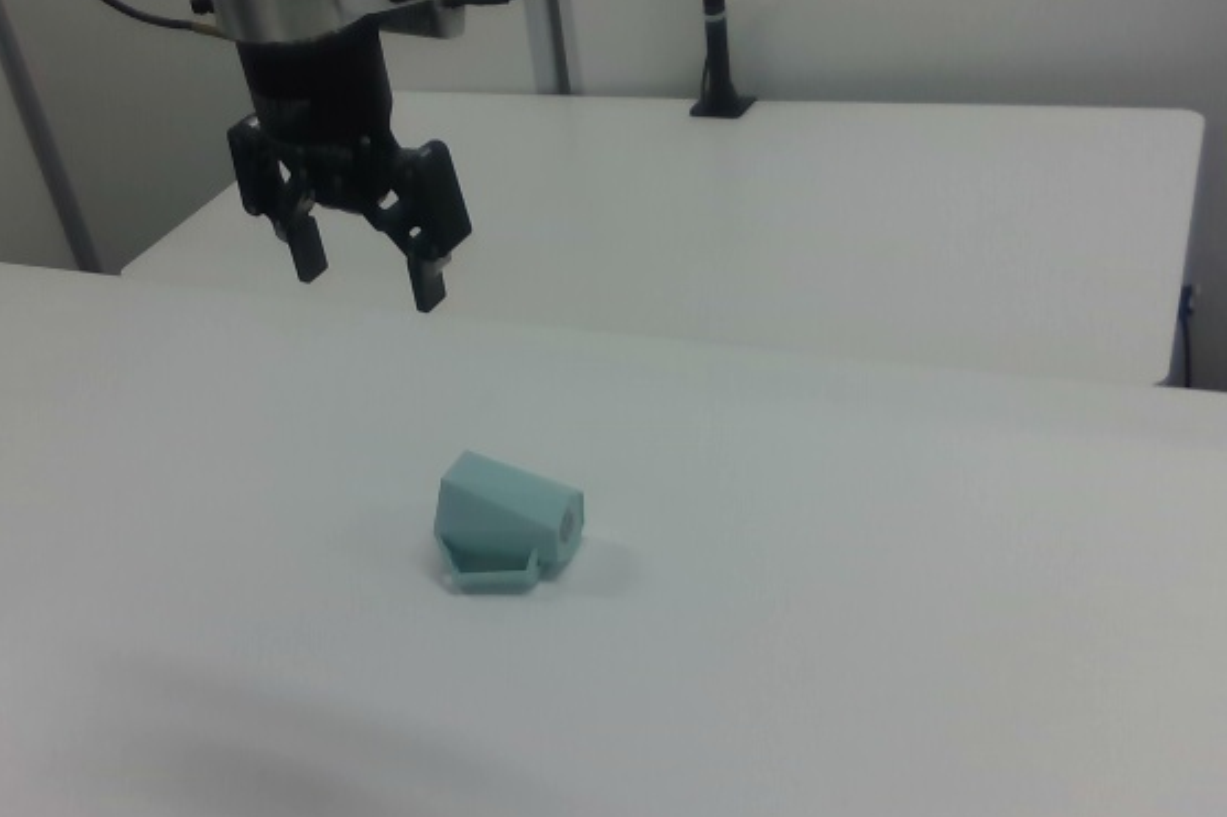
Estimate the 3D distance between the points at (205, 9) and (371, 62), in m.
0.088
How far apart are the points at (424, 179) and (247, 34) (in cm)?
11.5
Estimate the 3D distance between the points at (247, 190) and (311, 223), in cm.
4.2
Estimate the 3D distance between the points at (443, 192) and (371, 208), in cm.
4.3
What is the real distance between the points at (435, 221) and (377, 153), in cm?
4.8
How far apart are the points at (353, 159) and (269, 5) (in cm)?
10.2
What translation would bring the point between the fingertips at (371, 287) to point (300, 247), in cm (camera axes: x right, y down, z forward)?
-4.3, -2.4, 0.3
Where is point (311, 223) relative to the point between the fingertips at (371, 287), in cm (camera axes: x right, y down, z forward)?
-3.7, -3.9, 0.7
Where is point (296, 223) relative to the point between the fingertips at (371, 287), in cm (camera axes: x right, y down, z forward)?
-4.4, -3.8, -0.3
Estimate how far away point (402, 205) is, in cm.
74.2
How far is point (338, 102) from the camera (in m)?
0.694
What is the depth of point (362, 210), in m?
0.739
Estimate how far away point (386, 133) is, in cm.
72.2
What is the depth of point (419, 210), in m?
0.721
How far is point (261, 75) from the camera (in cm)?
69.1
